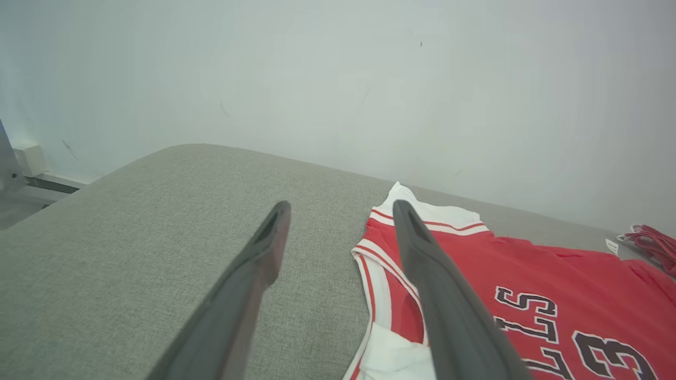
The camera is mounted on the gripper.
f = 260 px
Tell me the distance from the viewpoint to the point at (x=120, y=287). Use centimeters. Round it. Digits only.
20

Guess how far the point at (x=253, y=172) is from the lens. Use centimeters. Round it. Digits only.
40

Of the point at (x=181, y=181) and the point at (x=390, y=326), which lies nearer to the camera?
point at (x=390, y=326)

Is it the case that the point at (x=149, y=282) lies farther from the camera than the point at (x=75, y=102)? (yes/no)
no

